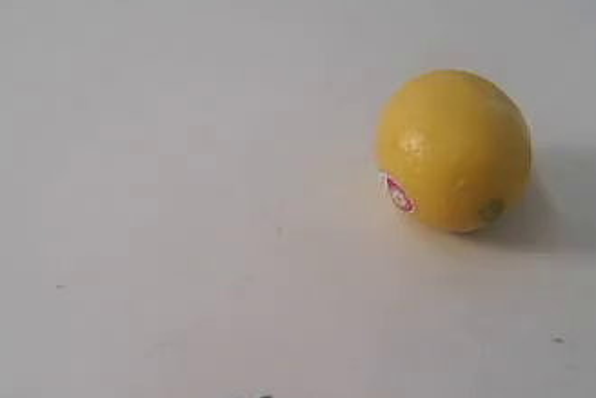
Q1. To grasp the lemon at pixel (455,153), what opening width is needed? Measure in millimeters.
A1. 54 mm

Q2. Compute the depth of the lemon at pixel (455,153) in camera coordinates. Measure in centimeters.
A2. 30.8 cm

